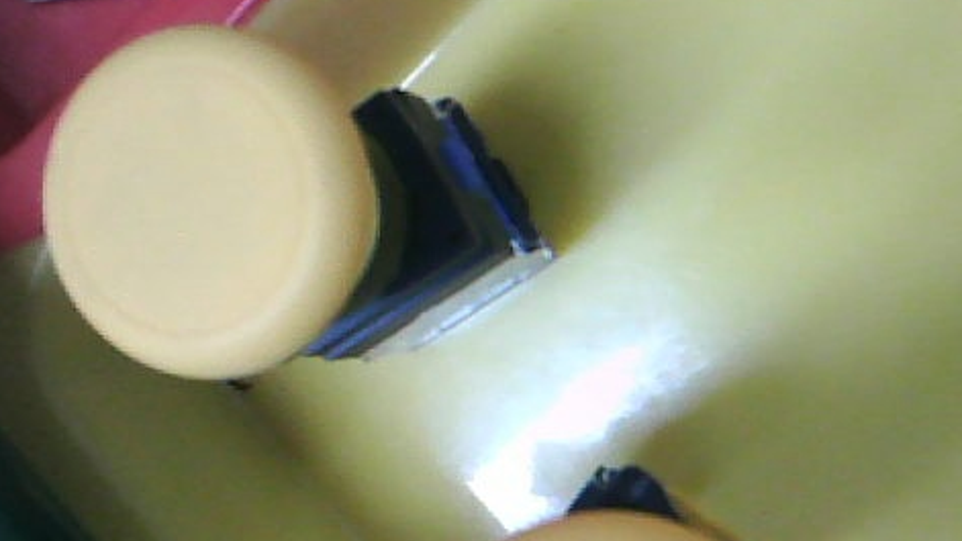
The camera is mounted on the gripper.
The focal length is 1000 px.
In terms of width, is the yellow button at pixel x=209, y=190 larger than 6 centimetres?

nope

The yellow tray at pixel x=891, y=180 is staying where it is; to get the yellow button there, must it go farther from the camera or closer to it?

farther

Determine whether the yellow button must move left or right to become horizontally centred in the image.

right

